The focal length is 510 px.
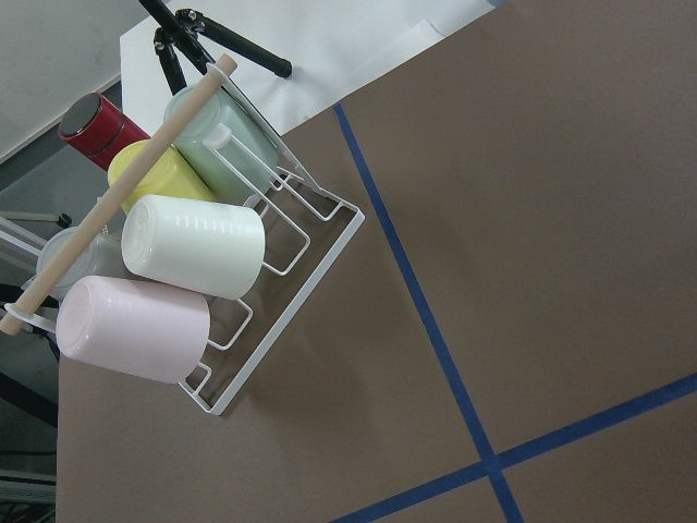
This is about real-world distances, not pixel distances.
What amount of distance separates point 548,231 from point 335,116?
10.51 inches

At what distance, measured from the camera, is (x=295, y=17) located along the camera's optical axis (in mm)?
847

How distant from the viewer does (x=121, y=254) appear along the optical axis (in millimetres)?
377

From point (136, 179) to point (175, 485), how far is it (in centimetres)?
26.3

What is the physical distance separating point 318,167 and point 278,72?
31.8 cm

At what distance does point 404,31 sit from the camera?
0.721m

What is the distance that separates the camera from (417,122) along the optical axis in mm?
500

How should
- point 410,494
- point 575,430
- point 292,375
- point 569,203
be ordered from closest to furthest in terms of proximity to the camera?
point 575,430 < point 410,494 < point 569,203 < point 292,375

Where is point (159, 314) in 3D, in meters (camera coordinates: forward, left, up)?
(0.357, 0.133, -0.035)

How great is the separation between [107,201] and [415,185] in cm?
25.8

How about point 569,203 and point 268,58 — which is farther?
point 268,58

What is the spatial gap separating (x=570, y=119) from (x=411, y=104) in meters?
0.155

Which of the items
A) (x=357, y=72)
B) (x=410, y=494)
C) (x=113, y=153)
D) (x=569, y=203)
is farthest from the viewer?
(x=357, y=72)

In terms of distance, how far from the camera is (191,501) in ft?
1.392

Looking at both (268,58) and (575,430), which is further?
(268,58)

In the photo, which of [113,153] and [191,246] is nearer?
[191,246]

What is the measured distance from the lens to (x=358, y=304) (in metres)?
0.439

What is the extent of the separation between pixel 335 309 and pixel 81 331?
0.658 feet

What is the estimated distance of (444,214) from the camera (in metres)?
0.443

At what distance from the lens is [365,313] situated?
43.2cm

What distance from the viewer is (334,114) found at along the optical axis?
55.3cm

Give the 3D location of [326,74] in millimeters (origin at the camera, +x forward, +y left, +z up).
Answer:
(751, 34, 281)

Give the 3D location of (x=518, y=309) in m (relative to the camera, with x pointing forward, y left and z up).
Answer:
(0.380, -0.127, -0.034)
